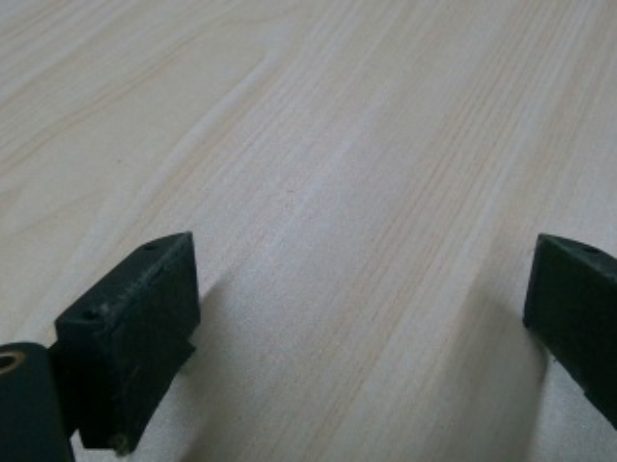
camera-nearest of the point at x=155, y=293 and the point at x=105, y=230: The point at x=155, y=293.
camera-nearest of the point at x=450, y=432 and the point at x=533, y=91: The point at x=450, y=432.
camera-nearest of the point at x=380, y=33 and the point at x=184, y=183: The point at x=184, y=183.
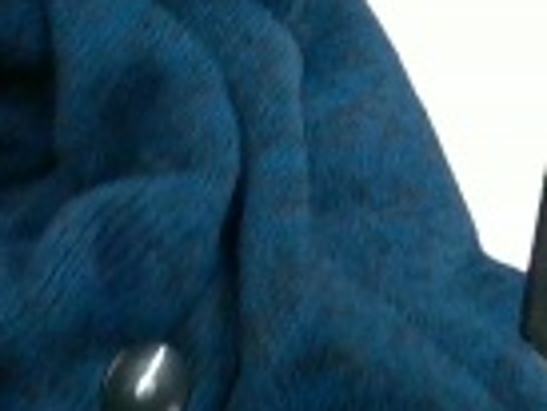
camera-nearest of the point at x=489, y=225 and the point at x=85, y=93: The point at x=85, y=93.
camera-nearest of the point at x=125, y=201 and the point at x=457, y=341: The point at x=125, y=201.
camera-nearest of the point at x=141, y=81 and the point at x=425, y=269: The point at x=141, y=81.
